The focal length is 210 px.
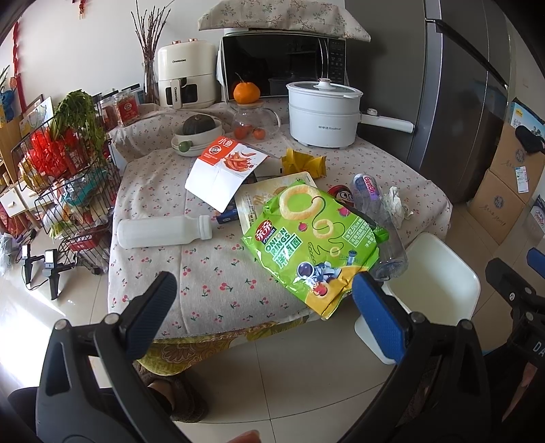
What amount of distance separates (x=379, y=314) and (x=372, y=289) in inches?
0.56

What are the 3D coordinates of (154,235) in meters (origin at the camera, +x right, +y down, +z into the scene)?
(-0.176, 0.033, 0.304)

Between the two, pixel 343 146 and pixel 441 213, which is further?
pixel 343 146

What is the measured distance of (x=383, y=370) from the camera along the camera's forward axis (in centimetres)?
37.3

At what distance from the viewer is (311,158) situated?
46.0 centimetres

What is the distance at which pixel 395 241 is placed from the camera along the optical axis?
25.0 cm

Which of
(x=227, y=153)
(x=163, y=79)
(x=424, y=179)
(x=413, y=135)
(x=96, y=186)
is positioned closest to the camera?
(x=227, y=153)

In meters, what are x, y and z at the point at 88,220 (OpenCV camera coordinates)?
(-0.532, 0.019, 0.473)

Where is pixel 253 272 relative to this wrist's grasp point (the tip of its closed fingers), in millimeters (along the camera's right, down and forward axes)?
(-14, 47, 158)

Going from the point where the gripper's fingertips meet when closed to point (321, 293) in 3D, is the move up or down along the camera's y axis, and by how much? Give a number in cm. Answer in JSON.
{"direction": "down", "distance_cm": 6.4}

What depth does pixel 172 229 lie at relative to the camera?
1.006 feet

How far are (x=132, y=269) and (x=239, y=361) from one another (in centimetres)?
36.4

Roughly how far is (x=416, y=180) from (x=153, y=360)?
0.695 meters

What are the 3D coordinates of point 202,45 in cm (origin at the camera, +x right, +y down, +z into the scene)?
(-22.5, -62.2, 56.0)

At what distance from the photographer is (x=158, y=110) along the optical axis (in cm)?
68.2

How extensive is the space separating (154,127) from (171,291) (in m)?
0.756

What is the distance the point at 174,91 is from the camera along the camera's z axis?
1.956 ft

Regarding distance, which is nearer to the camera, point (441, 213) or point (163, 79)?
point (441, 213)

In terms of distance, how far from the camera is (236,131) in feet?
2.100

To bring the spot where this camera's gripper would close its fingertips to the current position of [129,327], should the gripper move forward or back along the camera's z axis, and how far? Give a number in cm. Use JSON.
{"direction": "back", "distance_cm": 7.0}

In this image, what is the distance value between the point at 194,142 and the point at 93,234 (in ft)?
1.496

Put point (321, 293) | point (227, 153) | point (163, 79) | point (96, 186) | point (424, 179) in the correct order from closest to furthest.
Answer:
point (321, 293) < point (227, 153) < point (424, 179) < point (96, 186) < point (163, 79)

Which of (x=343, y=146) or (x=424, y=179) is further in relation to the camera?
(x=343, y=146)

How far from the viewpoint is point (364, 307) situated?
9.1 cm

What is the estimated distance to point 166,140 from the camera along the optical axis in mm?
689

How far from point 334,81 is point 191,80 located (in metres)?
0.531

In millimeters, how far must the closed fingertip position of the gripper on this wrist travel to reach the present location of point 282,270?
153
